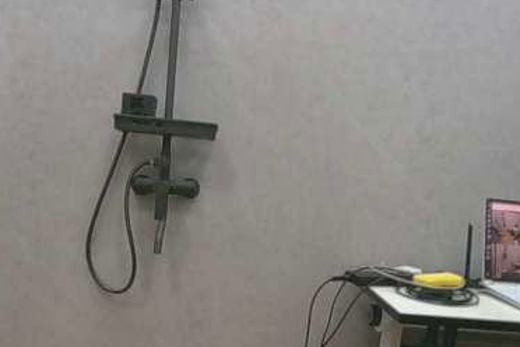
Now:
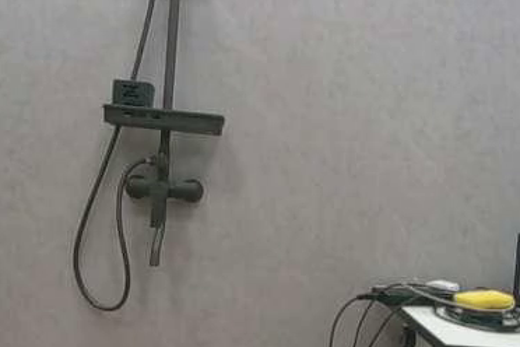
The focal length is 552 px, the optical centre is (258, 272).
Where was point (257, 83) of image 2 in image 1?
[246, 95]
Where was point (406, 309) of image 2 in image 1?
[372, 289]
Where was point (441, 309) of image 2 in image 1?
[402, 288]
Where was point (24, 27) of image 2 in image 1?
[44, 46]
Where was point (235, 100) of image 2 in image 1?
[227, 109]
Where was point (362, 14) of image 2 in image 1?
[337, 36]
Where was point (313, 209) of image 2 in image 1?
[295, 204]
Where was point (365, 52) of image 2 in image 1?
[339, 68]
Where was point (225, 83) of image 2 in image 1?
[219, 95]
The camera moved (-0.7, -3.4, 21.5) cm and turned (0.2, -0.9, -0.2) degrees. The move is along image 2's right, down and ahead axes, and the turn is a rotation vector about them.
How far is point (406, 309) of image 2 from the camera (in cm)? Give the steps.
Match in image 1: (372, 289)
Lens distortion: small
Corrected for the turn = (372, 289) rotated by (-0.2, 0.9, 0.2) degrees = (381, 291)
Shift in x = 381 - 406 = -25 px
Pixels from centre = 381 - 258 = 123 px
Depth = (focal length · move right - pixels from centre · move ahead) / shift = (552 · (-0.7) - 123 · 21.5) / (-25) = (-386.4 - 2644.5) / (-25) = -3030.9 / (-25) = 121.2 cm
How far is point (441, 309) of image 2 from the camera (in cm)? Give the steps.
Match in image 1: (402, 288)
Lens distortion: small
Corrected for the turn = (402, 288) rotated by (-0.2, 0.9, 0.2) degrees = (411, 291)
Shift in x = 411 - 441 = -30 px
Pixels from centre = 411 - 258 = 153 px
Depth = (focal length · move right - pixels from centre · move ahead) / shift = (552 · (-0.7) - 153 · 21.5) / (-30) = (-386.4 - 3289.5) / (-30) = -3675.9 / (-30) = 122.5 cm
